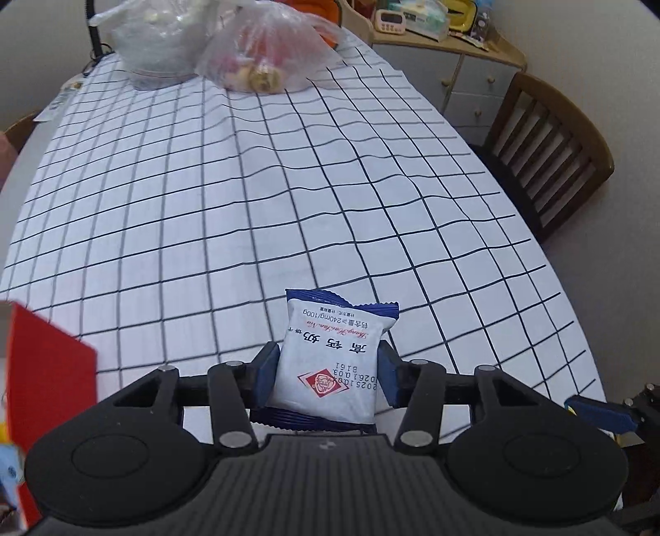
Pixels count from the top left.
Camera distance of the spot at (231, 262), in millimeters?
269 mm.
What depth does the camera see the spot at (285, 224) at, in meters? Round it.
0.29 m.
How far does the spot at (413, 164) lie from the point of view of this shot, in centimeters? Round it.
Somewhere near 35 cm.
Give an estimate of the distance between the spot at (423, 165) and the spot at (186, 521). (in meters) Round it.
It's about 0.39 m.
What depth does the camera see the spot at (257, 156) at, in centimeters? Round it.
About 33 cm.
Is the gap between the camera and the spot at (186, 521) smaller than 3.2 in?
Yes.
